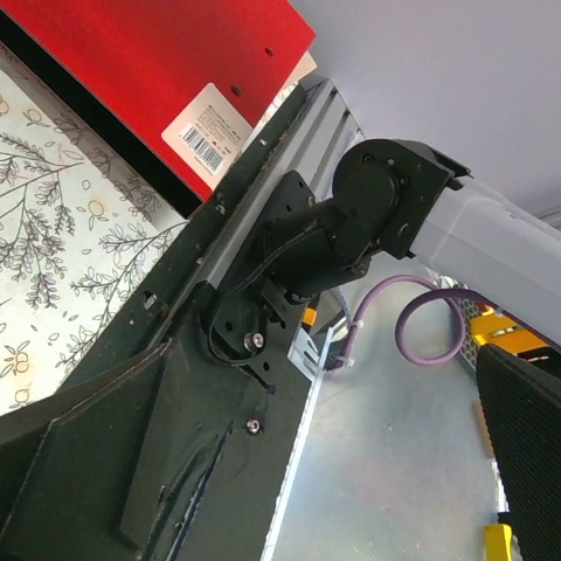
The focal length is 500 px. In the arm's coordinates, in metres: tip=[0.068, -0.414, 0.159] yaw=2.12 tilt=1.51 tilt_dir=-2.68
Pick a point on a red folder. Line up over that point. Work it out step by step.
Red folder: at (144, 49)
Going straight down, the gripper lands at: (51, 435)
Error right in the picture ≈ -0.037 m (as if seen from straight overhead; perspective puts the point's pixel right of the landing spot)
Error up in the picture ≈ 0.212 m
Picture right, in the arm's axes = (cos(yaw), sin(yaw)) = (cos(2.12), sin(2.12)) = (-0.522, 0.853)
Picture up, in the arm's axes = (-sin(yaw), cos(yaw)) = (-0.853, -0.522)
Move = error right · picture right + error up · picture up = -0.037 · (-0.522, 0.853) + 0.212 · (-0.853, -0.522) = (-0.162, -0.142) m
Goal = tip + move = (0.068, -0.414) + (-0.162, -0.142) = (-0.094, -0.556) m
Length of the move = √((-0.162)² + (-0.142)²) = 0.215 m
Lined up before moving (within 0.02 m)? 0.215 ≥ 0.02, so no
